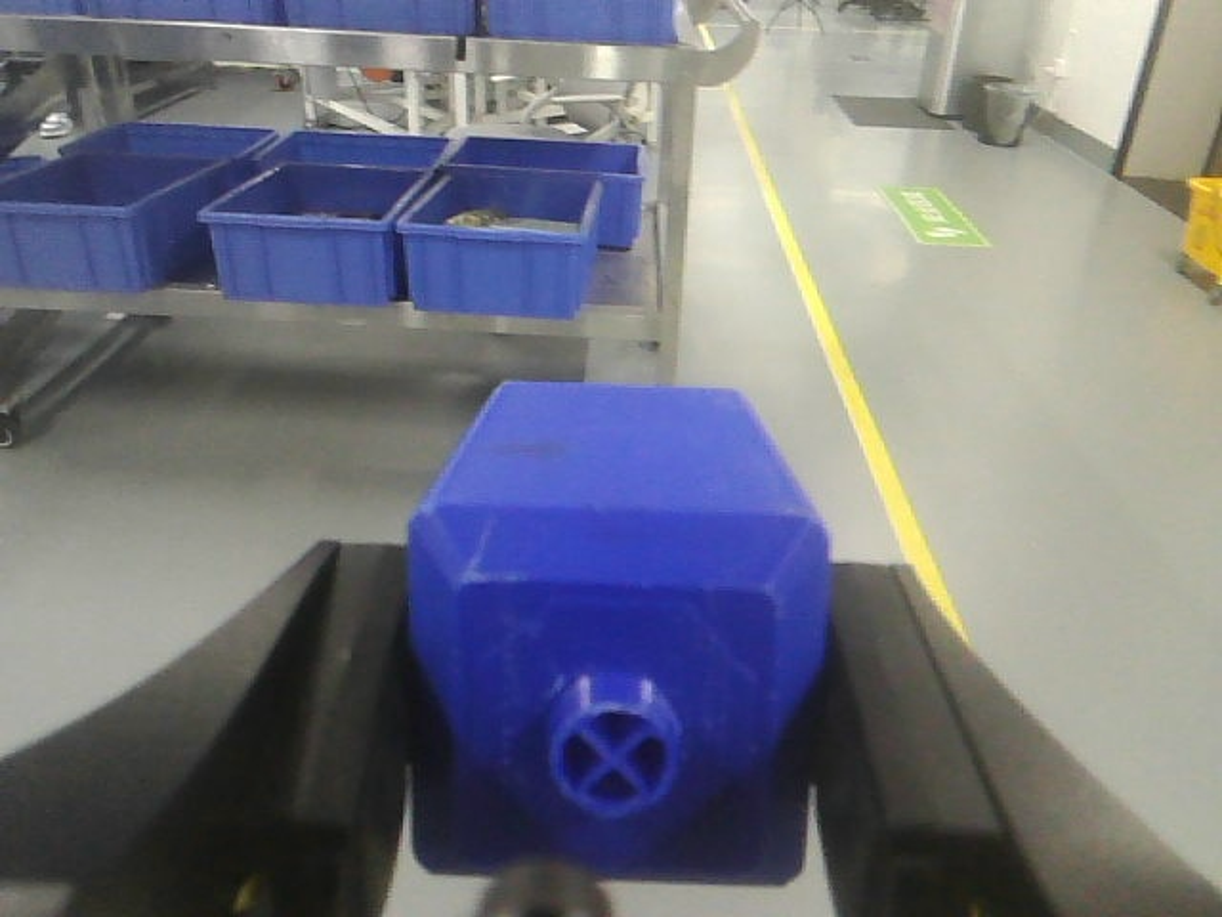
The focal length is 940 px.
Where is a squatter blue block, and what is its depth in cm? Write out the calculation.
Pixel: (615, 554)
Opposite edges: (411, 622), (825, 622)
Span in pixels = 825 - 411 = 414 px
True span: about 4.2 cm
Distance from the camera = focal length * true span / span in pixels = 940 * 4.2 / 414 = 9.5 cm
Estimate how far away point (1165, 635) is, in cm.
164.1
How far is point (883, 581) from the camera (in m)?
0.104
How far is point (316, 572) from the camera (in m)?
0.104
